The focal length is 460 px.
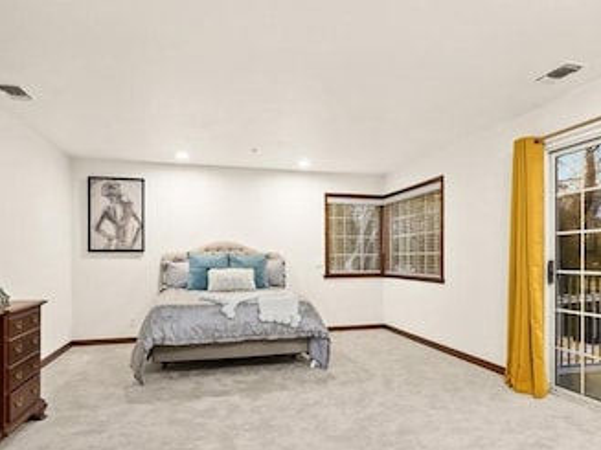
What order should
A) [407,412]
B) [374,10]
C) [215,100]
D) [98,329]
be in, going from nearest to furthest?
[374,10] → [407,412] → [215,100] → [98,329]

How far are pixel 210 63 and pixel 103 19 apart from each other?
2.29ft

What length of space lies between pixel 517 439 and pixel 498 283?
1.90 m

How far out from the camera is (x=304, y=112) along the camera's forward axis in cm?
426

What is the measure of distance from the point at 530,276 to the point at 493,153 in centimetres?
145

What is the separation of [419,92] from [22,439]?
366 cm

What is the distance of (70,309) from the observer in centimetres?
609

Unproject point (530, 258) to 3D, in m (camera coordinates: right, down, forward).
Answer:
(1.92, 0.28, 3.58)

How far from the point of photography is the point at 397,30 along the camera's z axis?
8.76 feet

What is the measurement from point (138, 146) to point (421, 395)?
13.7ft

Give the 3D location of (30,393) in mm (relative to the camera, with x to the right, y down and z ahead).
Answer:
(-1791, 1160, 3205)

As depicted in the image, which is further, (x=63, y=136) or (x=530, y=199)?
(x=63, y=136)

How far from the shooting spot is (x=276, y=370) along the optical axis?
14.8 feet

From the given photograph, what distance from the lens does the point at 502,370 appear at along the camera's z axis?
4076mm

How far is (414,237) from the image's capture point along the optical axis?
641 cm

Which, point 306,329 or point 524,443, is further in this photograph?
point 306,329

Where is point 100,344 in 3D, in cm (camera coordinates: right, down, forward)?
(-254, 158, 611)

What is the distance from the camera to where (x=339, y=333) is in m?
6.71

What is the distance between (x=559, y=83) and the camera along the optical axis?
131 inches

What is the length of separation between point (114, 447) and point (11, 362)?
0.85m

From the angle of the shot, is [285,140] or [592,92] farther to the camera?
[285,140]

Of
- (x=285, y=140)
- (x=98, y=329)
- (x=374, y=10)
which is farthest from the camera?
(x=98, y=329)

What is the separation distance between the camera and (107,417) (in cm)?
331
